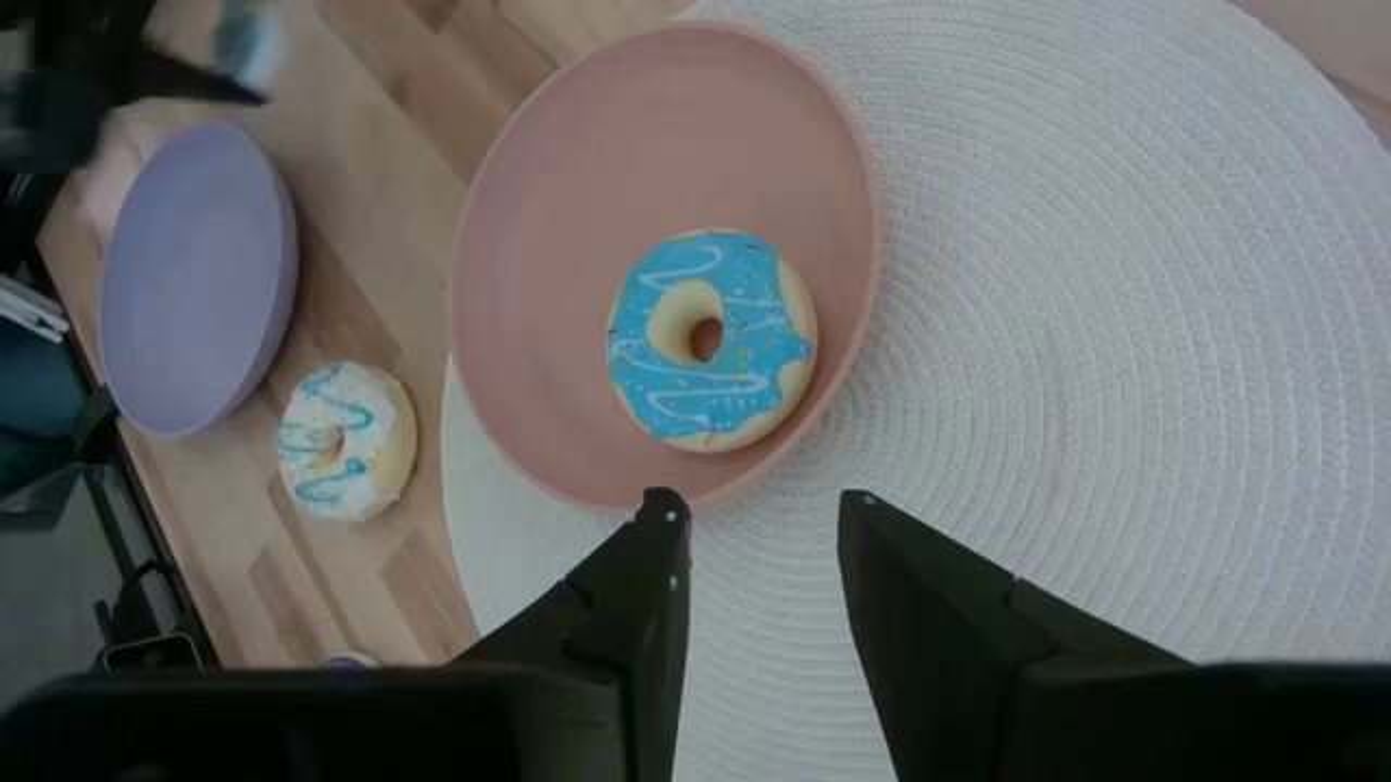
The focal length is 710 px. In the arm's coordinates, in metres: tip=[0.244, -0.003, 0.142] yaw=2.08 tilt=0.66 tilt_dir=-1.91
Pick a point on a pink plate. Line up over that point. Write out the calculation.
Pink plate: at (579, 259)
Where the gripper would land: (932, 497)
Offset right in the image: about -0.147 m
Offset up in the image: about 0.104 m
Image right, in the arm's axes = (cos(yaw), sin(yaw)) = (cos(2.08), sin(2.08)) = (-0.487, 0.873)
Image up, in the arm's axes = (-sin(yaw), cos(yaw)) = (-0.873, -0.487)
Move = offset right * image right + offset up * image up = -0.147 * (-0.487, 0.873) + 0.104 * (-0.873, -0.487) = (-0.019, -0.179) m
New position = tip + move = (0.244, -0.003) + (-0.019, -0.179) = (0.225, -0.182) m
Distance to move = sqrt((-0.019)^2 + (-0.179)^2) = 0.180 m
Lined up before the move (within 0.02 m)? 0.180 >= 0.02, so no
